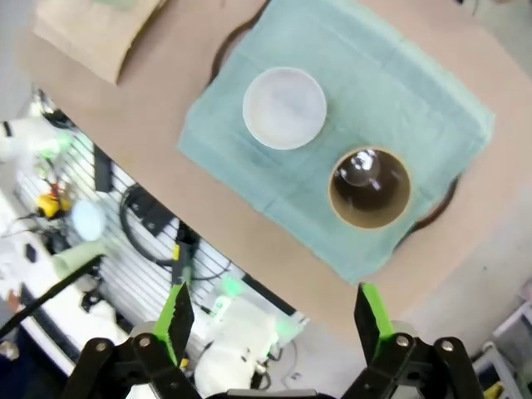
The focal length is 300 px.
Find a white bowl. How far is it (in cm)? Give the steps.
Location: (284, 109)
Edges: (243, 108), (326, 108)
Size in pixels = 326 - 243 = 83 px
Actual size ≈ 11.4 cm
Depth = focal length * actual size / size in pixels = 300 * 11.4 / 83 = 41.2 cm
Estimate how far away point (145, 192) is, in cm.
68.8
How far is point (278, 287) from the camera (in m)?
0.533
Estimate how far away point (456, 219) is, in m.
0.427
